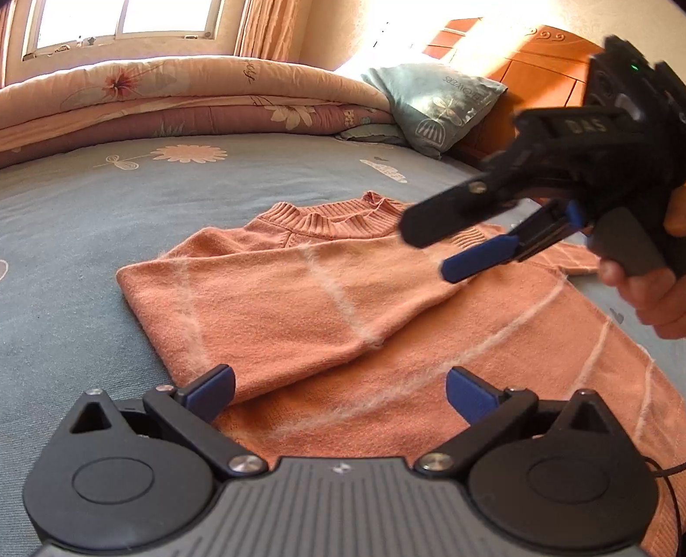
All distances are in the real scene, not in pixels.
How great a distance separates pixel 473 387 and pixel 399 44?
1.64m

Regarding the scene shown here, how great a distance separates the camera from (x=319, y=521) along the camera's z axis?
0.04m

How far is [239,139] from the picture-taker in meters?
0.69

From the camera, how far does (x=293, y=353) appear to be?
0.651 ft

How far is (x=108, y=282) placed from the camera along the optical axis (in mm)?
215

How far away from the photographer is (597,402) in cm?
6.9

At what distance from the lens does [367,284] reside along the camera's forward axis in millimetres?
284

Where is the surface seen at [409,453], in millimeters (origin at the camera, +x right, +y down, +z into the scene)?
(37, 96, 158)

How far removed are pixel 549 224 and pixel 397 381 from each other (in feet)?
0.45

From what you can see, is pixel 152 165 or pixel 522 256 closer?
pixel 522 256

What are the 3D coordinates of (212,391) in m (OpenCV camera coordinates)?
(-0.049, 0.042, 0.110)

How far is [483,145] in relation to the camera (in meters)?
0.97

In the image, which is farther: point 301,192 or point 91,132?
point 91,132

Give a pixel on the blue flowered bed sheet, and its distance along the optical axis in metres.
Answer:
[104,206], 0.315 metres

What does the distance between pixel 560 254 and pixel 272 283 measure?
0.53 metres

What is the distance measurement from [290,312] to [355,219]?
18.9cm

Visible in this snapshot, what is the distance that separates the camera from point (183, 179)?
419mm

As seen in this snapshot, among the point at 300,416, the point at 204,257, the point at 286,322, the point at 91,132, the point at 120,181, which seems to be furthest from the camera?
the point at 91,132
